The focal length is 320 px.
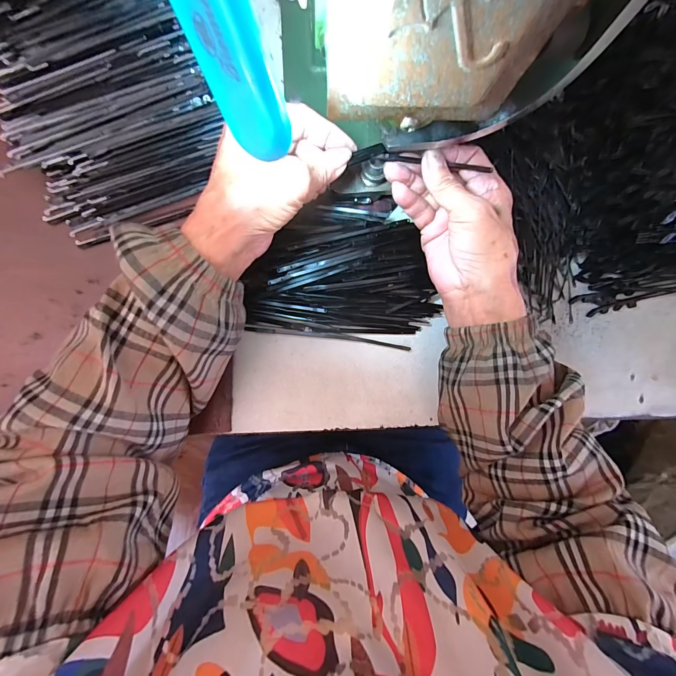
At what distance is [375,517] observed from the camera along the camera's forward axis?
0.269 m

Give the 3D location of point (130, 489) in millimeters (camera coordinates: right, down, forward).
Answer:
(-134, 98, 209)

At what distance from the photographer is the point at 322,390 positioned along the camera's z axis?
306mm

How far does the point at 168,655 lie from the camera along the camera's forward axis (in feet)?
0.564

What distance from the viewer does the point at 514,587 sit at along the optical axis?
0.214 m

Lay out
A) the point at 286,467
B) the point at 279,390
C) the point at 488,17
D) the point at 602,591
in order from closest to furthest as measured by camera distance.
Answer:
the point at 488,17
the point at 602,591
the point at 279,390
the point at 286,467

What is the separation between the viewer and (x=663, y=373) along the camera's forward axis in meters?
0.331

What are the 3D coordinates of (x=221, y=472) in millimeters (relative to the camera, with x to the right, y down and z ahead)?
(-149, 173, 416)

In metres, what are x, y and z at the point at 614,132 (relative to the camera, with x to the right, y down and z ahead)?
(0.249, -0.186, 0.292)

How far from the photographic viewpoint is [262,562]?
23.4 centimetres

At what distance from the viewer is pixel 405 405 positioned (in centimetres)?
31.1

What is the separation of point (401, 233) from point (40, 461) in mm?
310

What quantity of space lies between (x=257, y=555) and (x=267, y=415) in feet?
0.360

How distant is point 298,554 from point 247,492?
0.158m

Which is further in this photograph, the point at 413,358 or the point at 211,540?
the point at 413,358

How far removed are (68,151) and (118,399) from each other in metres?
0.239

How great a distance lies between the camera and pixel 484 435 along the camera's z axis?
0.254m

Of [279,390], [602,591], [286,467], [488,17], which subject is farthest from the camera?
[286,467]

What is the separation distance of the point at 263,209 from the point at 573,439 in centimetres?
27.7

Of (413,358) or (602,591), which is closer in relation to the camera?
(602,591)

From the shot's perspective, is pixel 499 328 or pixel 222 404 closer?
pixel 499 328

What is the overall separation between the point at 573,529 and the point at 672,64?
0.387 m

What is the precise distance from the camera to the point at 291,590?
0.208 meters
